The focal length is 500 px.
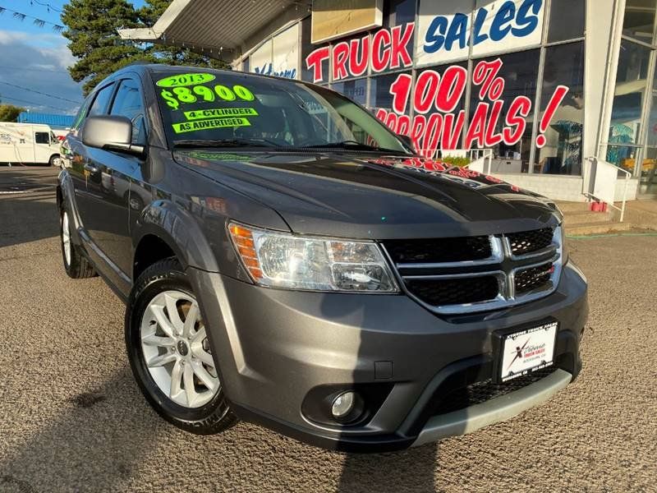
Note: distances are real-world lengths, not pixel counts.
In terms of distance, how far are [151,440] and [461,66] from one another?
12.0 metres

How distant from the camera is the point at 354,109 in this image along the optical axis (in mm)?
3709

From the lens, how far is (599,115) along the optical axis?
9461 millimetres

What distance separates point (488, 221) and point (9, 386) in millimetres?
2477

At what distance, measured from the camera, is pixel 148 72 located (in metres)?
2.94

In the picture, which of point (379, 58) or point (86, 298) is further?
point (379, 58)

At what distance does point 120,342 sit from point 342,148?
6.04ft

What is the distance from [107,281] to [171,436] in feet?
4.61

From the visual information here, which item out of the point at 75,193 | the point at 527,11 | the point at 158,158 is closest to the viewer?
the point at 158,158

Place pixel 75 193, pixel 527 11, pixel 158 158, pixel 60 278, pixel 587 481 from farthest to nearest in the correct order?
pixel 527 11 → pixel 60 278 → pixel 75 193 → pixel 158 158 → pixel 587 481

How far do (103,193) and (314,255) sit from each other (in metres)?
1.95

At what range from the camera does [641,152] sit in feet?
35.7

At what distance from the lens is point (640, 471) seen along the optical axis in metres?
2.09

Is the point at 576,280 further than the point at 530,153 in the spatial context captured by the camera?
No

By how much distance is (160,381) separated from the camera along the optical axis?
7.39ft

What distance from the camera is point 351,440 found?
1649mm

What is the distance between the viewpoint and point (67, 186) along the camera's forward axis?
4.08 metres

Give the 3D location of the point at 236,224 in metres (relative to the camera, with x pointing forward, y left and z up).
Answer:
(1.77, 0.32, 0.08)

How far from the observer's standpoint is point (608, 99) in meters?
9.45

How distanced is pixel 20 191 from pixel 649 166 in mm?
14624

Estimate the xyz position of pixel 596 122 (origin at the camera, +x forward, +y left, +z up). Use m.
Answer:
(9.52, -5.11, 2.37)

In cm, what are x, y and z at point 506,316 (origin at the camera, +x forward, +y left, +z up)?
(183, -65, -26)

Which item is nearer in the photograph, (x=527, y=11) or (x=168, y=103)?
(x=168, y=103)
